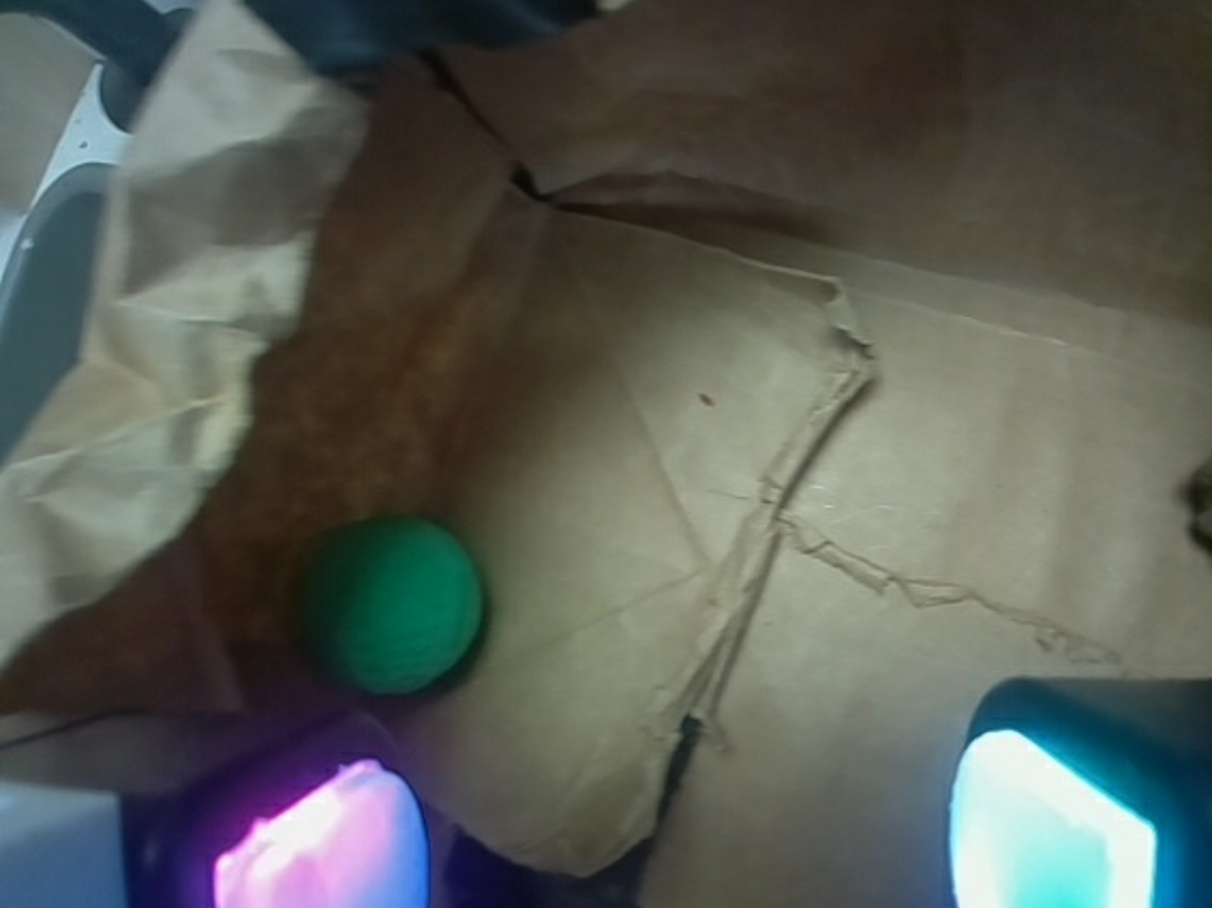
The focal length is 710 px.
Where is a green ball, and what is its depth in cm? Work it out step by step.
Pixel: (392, 585)
Endpoints: (305, 606), (482, 606)
Span in pixels = 482 - 305 = 177 px
True span ~ 3.8 cm
Depth = focal length * true span / span in pixels = 710 * 3.8 / 177 = 15.2 cm
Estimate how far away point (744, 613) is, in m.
0.157
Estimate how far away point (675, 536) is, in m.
0.165
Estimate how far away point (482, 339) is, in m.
0.186
